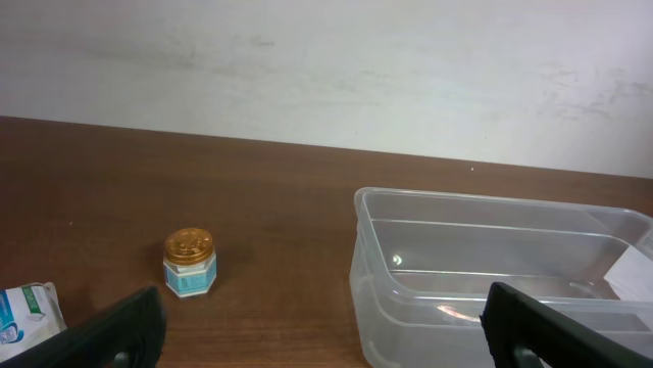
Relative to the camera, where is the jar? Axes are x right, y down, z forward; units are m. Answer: (-0.115, 0.061, 0.274)
